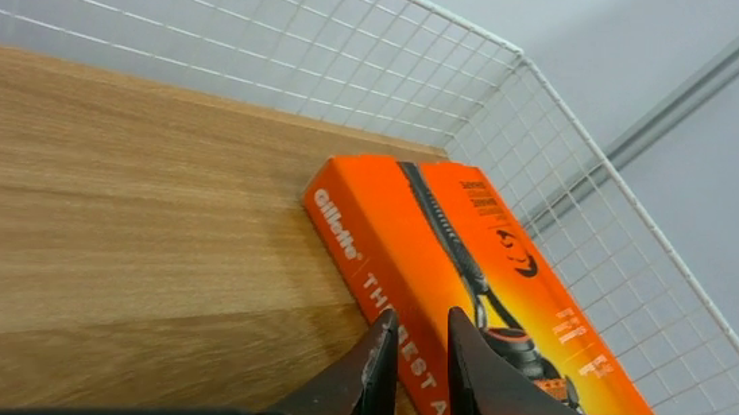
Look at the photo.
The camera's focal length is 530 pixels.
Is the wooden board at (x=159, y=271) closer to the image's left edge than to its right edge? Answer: Yes.
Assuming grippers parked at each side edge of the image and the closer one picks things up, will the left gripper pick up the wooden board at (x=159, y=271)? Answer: Yes.
